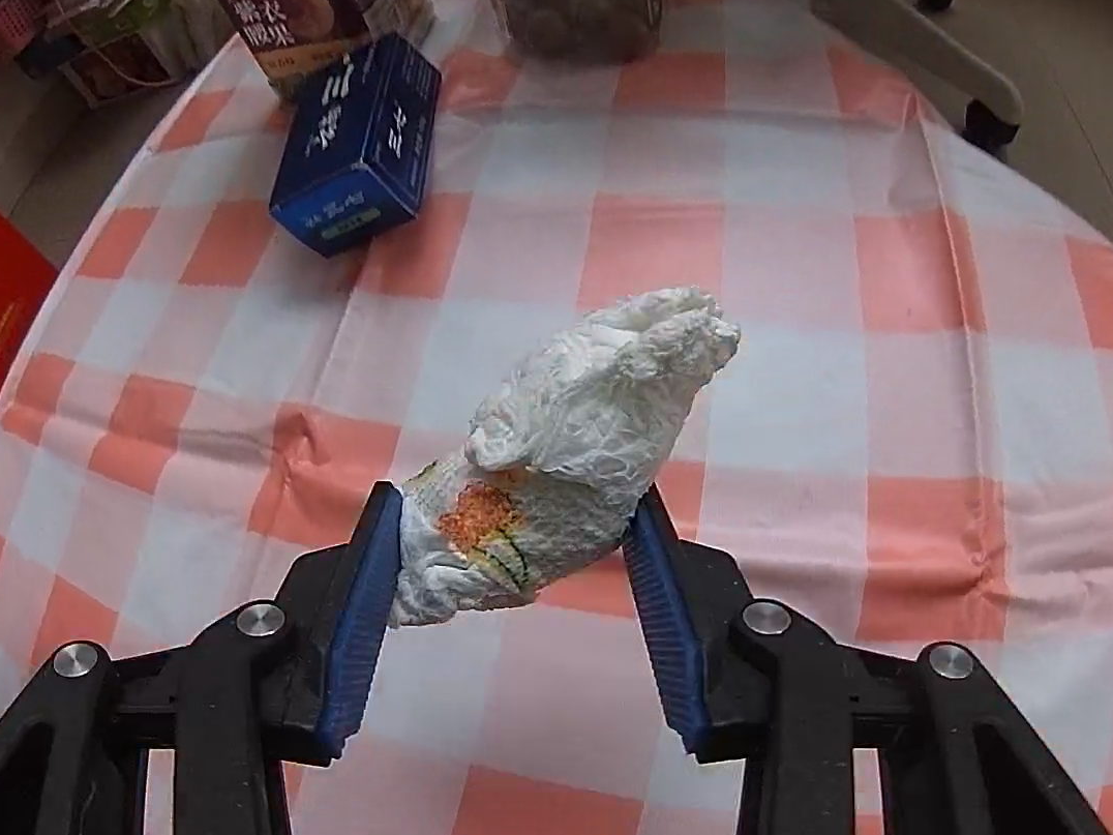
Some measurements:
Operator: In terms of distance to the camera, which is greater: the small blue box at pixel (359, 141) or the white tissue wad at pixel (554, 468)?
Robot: The small blue box is more distant.
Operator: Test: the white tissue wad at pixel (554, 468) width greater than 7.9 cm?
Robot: no
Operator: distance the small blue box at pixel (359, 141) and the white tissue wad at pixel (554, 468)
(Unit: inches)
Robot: Straight line: 7.9 in.
